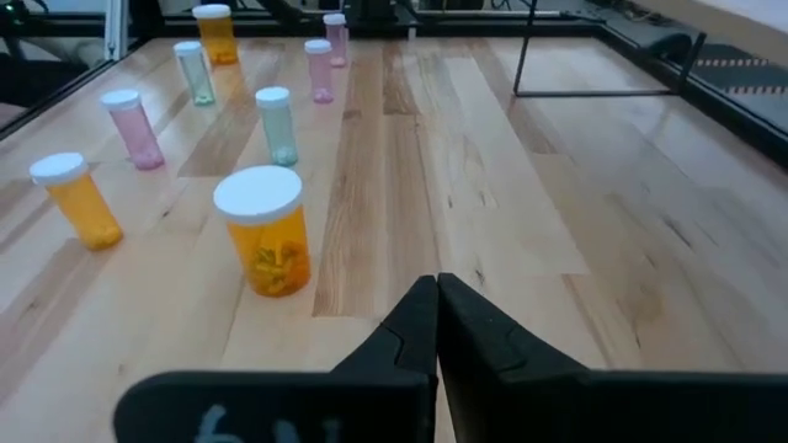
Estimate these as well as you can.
Query: Pulled directly away from the camera, would the small pink bottle @ (121, 100) lead the way ahead of the white cap @ (255, 195)?
Result: Yes
Query: With fake shallow focus locked on the nearest part of the scene, which of the white cap @ (255, 195) or the small pink bottle @ (121, 100) would look crisper?
Result: The white cap
Query: Should the gripper head left in the camera's view if it wants to get sideways closer to the small orange bottle @ (58, 171)?
Result: Yes
Query: If the photo were a map with north at the top, would the small orange bottle @ (58, 171) be south of the small pink bottle @ (121, 100)?
Result: Yes
Query: If a text caption were centered exactly between the white cap @ (255, 195) and the small orange bottle @ (58, 171), on which side of the caption would the small orange bottle @ (58, 171) be: left or right?
Result: Left
Query: To stack the small pink bottle @ (121, 100) on top of the white cap @ (255, 195), which way across the picture must the small pink bottle @ (121, 100) be moved, right or left?
Result: Right
